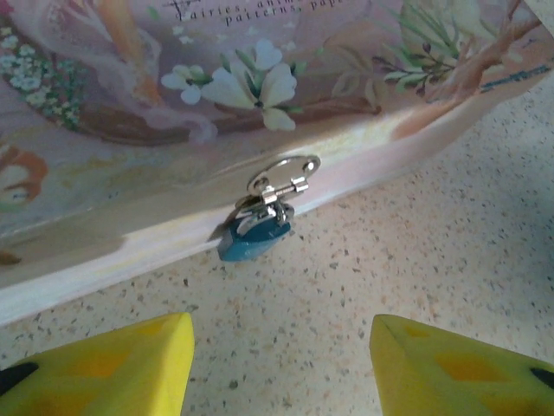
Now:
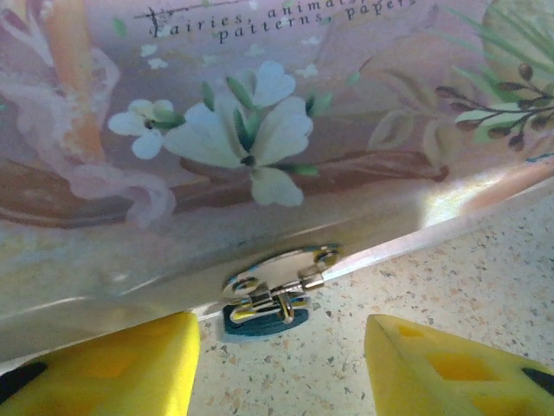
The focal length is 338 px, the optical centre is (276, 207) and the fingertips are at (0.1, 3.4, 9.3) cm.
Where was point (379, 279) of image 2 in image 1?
[338, 210]
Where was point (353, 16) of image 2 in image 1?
[316, 8]
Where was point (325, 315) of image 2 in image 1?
[299, 239]
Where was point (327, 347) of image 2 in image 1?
[302, 261]
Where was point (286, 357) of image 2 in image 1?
[271, 271]
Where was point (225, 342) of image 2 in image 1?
[223, 264]
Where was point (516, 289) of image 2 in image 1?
[436, 212]
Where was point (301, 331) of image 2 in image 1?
[281, 251]
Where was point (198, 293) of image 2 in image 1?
[233, 189]
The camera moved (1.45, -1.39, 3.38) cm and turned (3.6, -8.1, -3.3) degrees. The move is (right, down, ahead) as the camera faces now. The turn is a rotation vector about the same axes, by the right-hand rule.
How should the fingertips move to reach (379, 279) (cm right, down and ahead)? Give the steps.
In image 1: (338, 210)
Lens distortion: small
Corrected for the turn = (338, 210) rotated by (-3.6, 8.1, 3.3) degrees = (388, 237)
Shift in y = 237 − 279 = -42 px
Pixels from centre = 237 − 207 = 30 px
Depth = (focal length × move down − pixels from centre × move ahead) / shift = (338 × (-1.39) − 30 × 3.38) / (-42) = (-469.82 − 101.4) / (-42) = -571.22 / (-42) = 13.6 cm
Right of the camera = (x − centre x) × depth / focal length = (379 − 276) × 13.6 / 338 = 4.1 cm
Down from the camera = (y − centre y) × depth / focal length = (279 − 207) × 13.6 / 338 = 2.9 cm
Offset = (right, down, depth) − fingertips = (4.1, 2.9, 13.6) − (0.1, 3.4, 9.3) = (4.0, -0.5, 4.3) cm
Between the fingers? no
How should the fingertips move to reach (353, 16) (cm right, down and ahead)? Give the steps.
In image 1: (316, 8)
Lens distortion: small
Corrected for the turn = (316, 8) rotated by (-3.6, 8.1, 3.3) degrees = (374, 34)
Shift in x = 374 − 353 = 21 px
Pixels from centre = 374 − 276 = 98 px
Depth = (focal length × move right − pixels from centre × move ahead) / shift = (338 × 1.45 − 98 × 3.38) / 21 = (490.1 − 331.24) / 21 = 158.86 / 21 = 7.6 cm
Right of the camera = (x − centre x) × depth / focal length = (353 − 276) × 7.6 / 338 = 1.7 cm
Down from the camera = (y − centre y) × depth / focal length = (16 − 207) × 7.6 / 338 = -4.3 cm
Offset = (right, down, depth) − fingertips = (1.7, -4.3, 7.6) − (0.1, 3.4, 9.3) = (1.6, -7.7, -1.7) cm
Between the fingers? no
